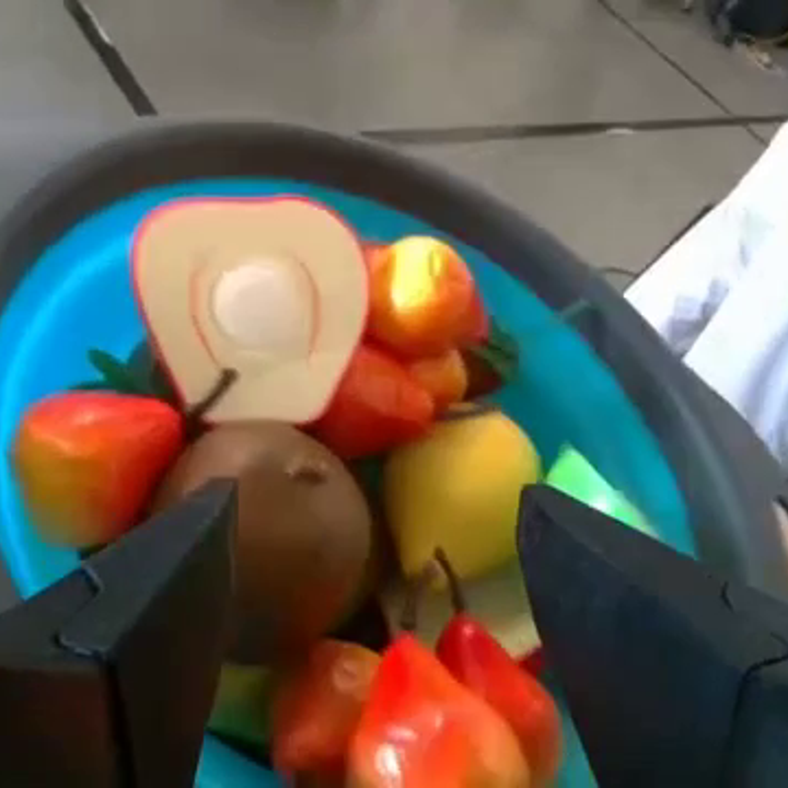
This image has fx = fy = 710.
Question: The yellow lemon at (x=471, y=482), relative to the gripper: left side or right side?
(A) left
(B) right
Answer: B

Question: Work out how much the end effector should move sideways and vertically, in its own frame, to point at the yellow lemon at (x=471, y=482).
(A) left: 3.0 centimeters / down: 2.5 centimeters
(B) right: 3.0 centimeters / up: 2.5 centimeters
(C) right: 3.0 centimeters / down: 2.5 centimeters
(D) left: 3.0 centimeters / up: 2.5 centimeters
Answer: C

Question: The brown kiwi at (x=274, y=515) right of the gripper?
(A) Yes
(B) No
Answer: B

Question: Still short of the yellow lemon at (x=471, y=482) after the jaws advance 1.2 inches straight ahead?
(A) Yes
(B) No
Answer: A

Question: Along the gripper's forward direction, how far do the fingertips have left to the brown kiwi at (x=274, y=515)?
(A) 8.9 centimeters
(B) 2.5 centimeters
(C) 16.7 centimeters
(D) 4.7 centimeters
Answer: B

